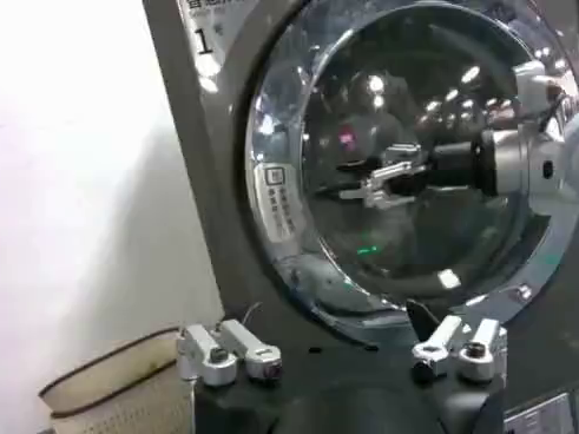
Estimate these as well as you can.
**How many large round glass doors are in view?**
One

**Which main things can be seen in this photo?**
A machine with a round glass door, a robot arm with a gripper, a basket, a pale wall and the camera's own gripper fingers are in view.

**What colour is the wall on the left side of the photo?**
The wall is white.

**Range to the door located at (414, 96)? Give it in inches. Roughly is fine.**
24 inches

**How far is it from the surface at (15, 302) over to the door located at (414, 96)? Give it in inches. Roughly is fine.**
50 inches

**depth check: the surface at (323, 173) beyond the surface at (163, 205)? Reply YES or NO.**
NO

